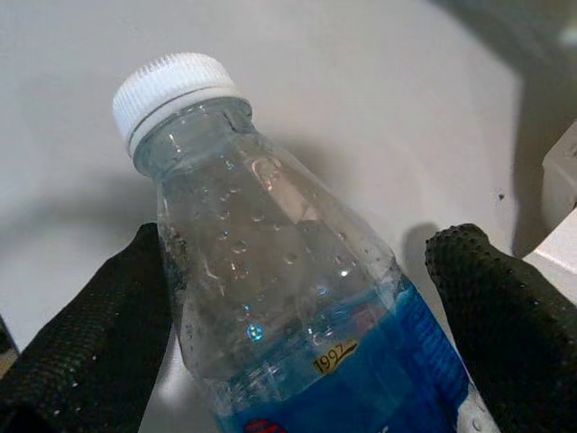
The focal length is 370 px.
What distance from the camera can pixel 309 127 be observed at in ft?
0.424

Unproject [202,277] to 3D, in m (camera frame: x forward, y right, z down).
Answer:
(0.072, -0.017, 0.013)

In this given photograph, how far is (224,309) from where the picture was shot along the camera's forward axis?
0.227 ft

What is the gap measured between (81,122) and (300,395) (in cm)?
9.9

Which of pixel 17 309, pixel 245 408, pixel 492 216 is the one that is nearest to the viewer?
pixel 245 408

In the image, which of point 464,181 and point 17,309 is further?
point 464,181

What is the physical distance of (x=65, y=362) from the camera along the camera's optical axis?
55 mm

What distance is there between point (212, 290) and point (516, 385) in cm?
5.8

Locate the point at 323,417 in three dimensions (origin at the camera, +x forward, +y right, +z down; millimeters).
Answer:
(65, 6, 37)

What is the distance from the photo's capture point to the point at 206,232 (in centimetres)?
7.3

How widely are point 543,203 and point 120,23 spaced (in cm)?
15.4

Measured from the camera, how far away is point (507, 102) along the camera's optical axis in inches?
5.43

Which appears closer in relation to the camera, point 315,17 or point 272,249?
point 272,249

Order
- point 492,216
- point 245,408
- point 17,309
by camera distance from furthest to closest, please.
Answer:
point 492,216
point 17,309
point 245,408

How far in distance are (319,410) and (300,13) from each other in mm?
133

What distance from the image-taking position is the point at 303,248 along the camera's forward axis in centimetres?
7.3

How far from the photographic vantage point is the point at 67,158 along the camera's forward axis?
10.7cm

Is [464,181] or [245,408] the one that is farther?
[464,181]

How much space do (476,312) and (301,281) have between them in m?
0.038

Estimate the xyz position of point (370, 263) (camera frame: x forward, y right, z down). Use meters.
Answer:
(0.074, 0.016, 0.010)

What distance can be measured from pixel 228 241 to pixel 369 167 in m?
0.071

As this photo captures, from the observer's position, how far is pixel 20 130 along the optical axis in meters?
0.108

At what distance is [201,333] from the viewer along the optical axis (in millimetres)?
72
